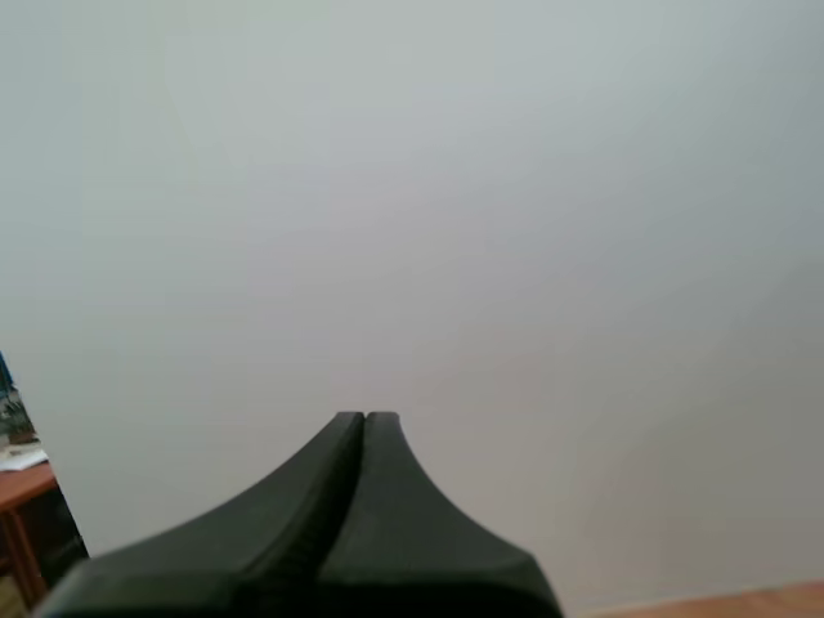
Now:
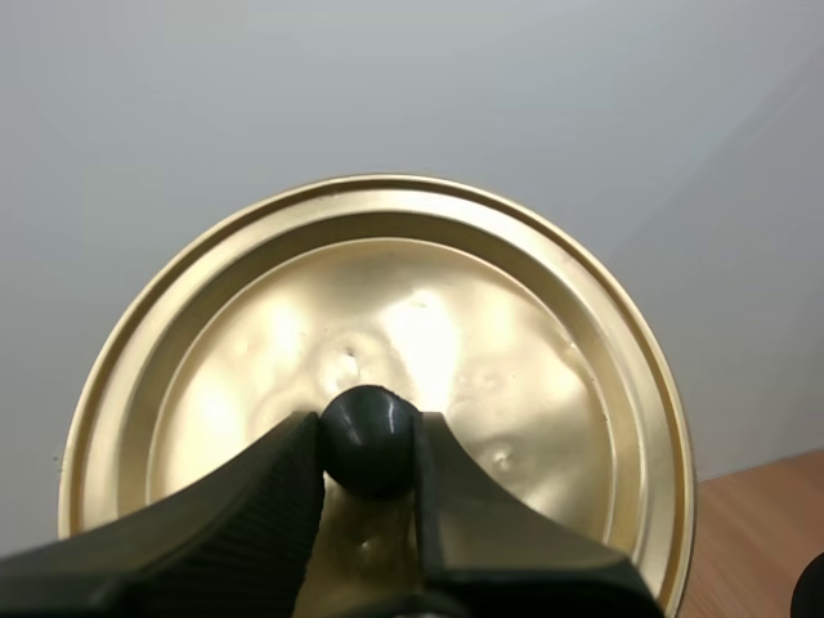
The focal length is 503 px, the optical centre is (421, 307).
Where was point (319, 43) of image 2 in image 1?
[475, 37]
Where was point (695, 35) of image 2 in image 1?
out of view
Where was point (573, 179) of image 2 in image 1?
[760, 136]
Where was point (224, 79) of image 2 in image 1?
[392, 83]
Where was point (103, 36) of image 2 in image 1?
[297, 65]
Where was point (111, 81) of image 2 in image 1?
[301, 101]
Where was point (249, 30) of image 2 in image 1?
[412, 37]
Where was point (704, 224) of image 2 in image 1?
out of view
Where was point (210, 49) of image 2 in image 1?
[380, 59]
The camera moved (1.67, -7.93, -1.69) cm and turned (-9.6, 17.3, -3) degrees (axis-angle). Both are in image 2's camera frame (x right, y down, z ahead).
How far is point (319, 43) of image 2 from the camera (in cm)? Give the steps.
Same point in image 1: (475, 37)
Lens distortion: small
With the camera's turn undone = (475, 37) rotated by (9.6, -17.3, 3) degrees = (337, -88)
Parallax in y = -88 - 43 = -131 px
Pixels from centre = -88 - 307 = -395 px
Depth = (focal length * move down - pixels from centre * move ahead) / parallax = (503 * (-7.93) - (-395) * (-1.69)) / (-131) = (-3988.79 - 667.55) / (-131) = -4656.34 / (-131) = 35.5 cm
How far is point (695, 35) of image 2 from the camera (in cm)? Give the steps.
Same point in image 1: out of view, so can't triangulate
Depth ≈ 41.7 cm
